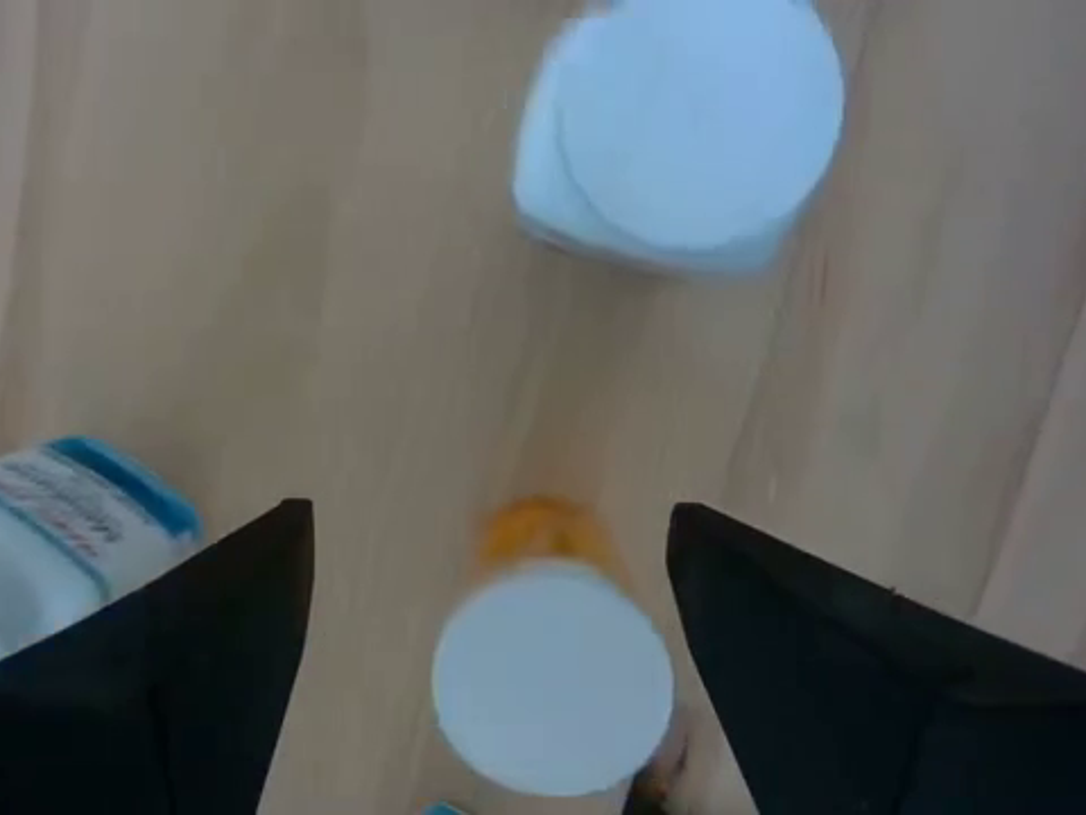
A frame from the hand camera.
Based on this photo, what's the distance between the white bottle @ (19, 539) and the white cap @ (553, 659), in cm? 11.2
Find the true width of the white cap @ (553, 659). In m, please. 0.043
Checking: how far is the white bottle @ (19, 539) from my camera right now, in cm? 15.2
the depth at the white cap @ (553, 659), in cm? 13.2
